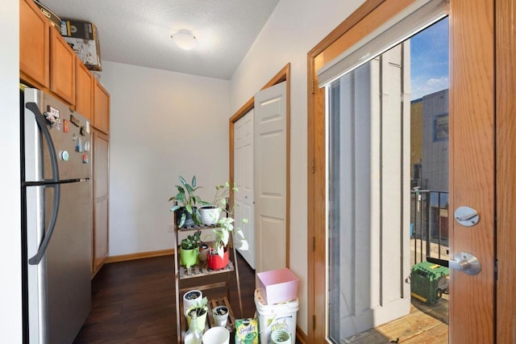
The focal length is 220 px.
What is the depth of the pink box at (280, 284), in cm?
147.1
